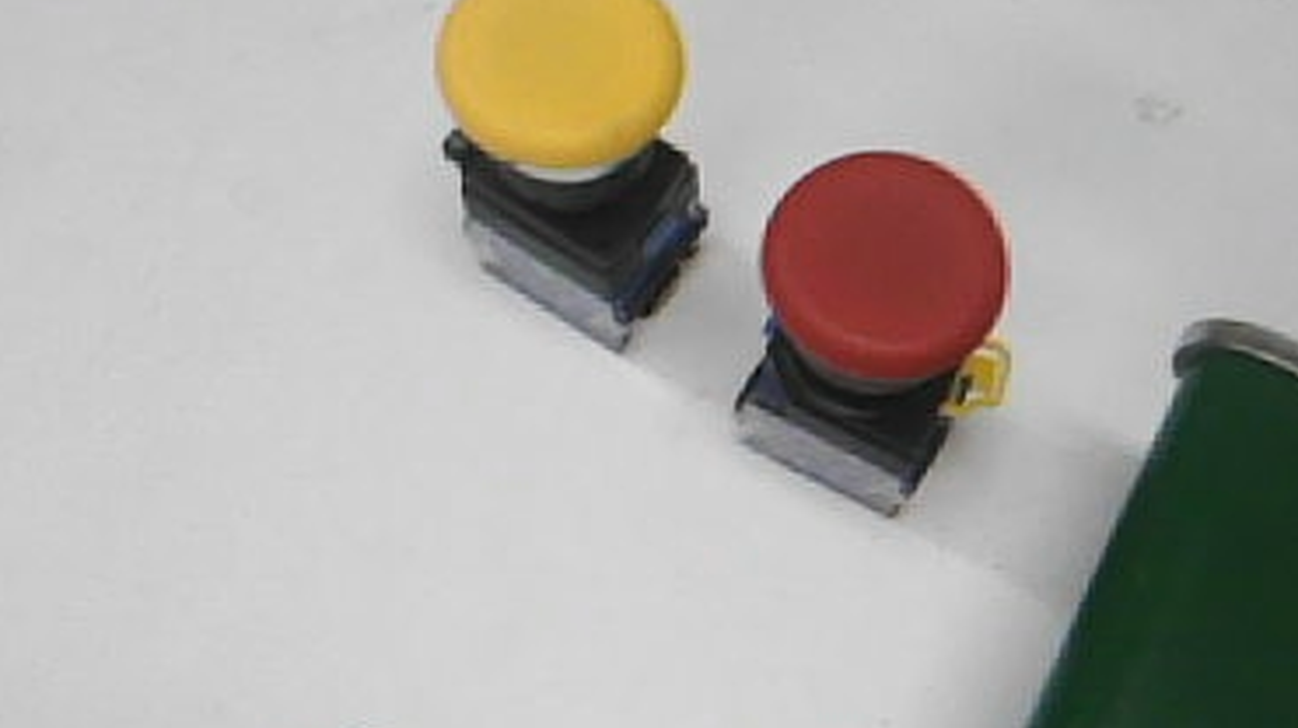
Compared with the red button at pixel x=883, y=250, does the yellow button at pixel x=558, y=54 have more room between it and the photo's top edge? no
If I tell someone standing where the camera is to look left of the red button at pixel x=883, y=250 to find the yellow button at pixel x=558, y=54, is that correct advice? yes
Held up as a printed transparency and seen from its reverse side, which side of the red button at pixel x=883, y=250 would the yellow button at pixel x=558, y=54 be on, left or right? right
